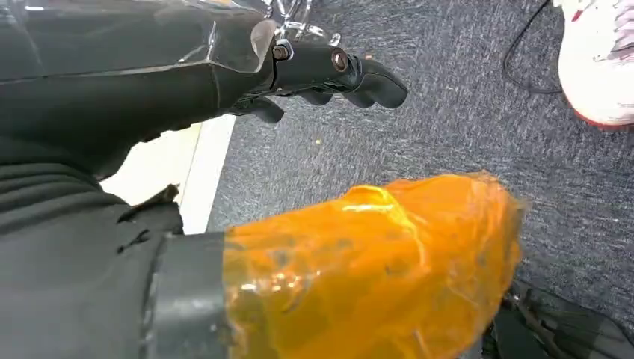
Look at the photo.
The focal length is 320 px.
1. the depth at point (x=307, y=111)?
Around 37.1 inches.
